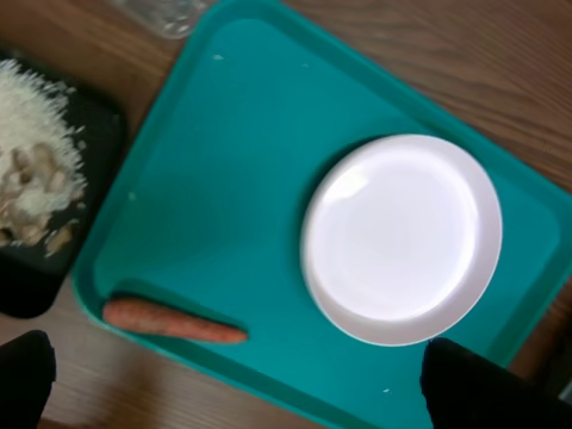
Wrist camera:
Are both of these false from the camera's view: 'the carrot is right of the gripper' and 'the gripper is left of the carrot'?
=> yes
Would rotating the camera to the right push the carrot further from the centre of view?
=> yes
